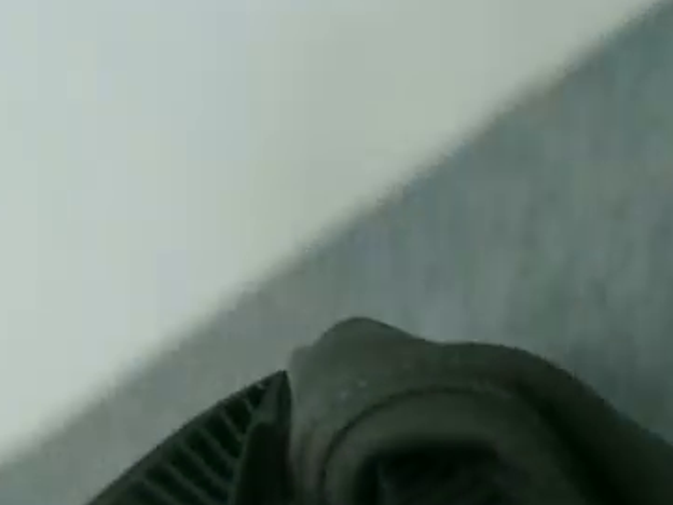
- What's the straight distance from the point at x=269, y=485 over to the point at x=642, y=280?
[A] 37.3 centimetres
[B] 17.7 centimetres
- [A]
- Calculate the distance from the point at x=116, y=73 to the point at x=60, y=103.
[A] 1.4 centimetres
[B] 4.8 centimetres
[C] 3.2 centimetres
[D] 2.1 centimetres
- [C]
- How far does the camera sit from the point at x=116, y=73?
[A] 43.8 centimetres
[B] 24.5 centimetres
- [A]
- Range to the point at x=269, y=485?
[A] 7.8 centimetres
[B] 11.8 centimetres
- [B]
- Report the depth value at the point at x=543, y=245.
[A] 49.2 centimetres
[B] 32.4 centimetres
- [A]
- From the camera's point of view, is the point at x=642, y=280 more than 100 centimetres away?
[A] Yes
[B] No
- [B]
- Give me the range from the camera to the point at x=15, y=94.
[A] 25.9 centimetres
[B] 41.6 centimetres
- [B]
